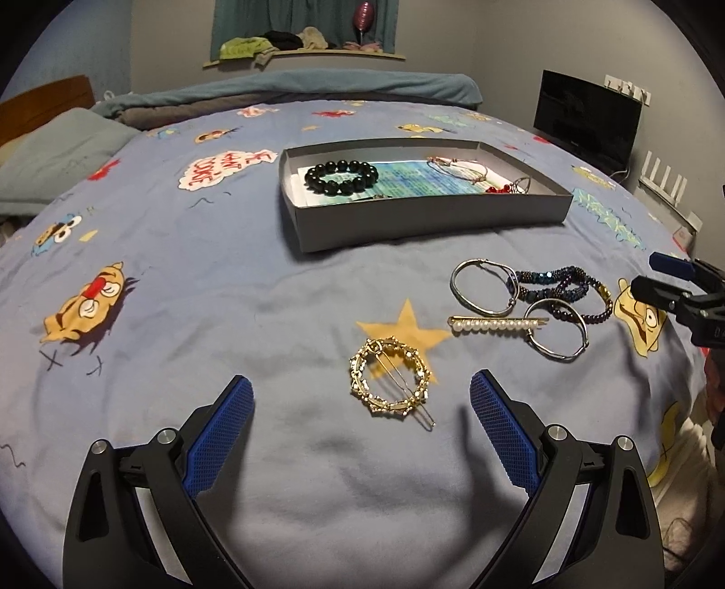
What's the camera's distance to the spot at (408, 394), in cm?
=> 12.7 centimetres.
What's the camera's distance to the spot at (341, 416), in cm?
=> 11.7 centimetres.
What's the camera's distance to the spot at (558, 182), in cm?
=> 37.5 centimetres.
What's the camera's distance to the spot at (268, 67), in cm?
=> 151.4 centimetres.
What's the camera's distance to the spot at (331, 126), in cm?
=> 52.6 centimetres.
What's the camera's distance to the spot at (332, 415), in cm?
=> 11.6 centimetres.
